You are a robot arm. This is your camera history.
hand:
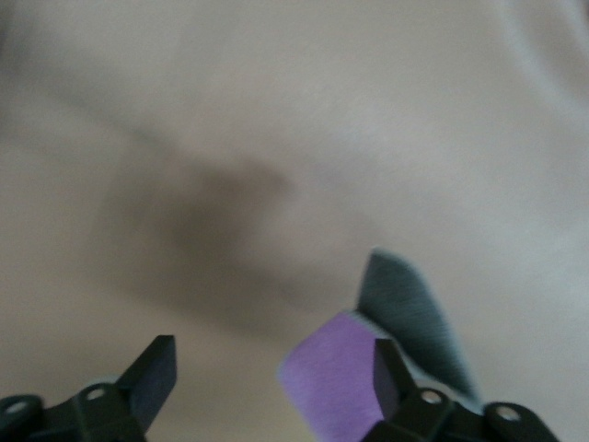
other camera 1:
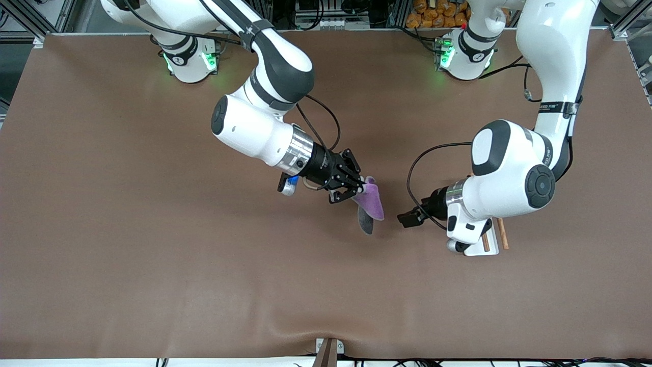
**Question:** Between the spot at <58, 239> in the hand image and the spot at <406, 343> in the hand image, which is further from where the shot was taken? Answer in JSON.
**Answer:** {"value": "spot at <58, 239> in the hand image"}

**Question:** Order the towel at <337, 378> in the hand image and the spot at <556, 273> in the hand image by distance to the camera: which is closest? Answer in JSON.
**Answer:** {"value": "towel at <337, 378> in the hand image"}

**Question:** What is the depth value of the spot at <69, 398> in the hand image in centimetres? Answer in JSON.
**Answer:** {"value_cm": 39.9}

